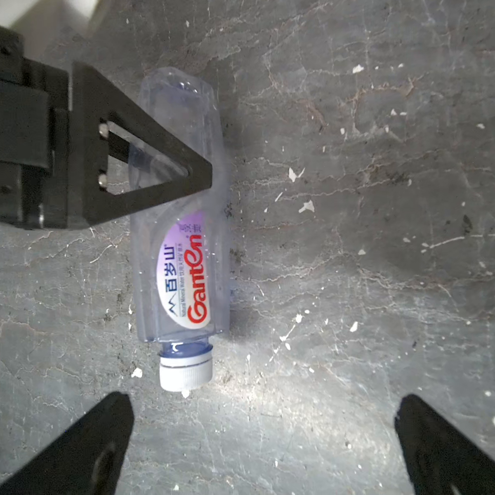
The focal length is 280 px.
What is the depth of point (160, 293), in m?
0.162
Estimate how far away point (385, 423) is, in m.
0.171
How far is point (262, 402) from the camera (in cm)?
20.0
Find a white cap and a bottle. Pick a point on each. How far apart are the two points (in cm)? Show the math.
White cap: at (186, 373), depth ≈ 16.3 cm
Bottle: at (180, 231), depth ≈ 16.6 cm
Difference across the image ≈ 7.9 cm
Depth difference = 16.6 - 16.3 = 0.3 cm
Total distance = √(difference across the image² + depth difference²) = √(7.9² + 0.3²) = 7.9 cm
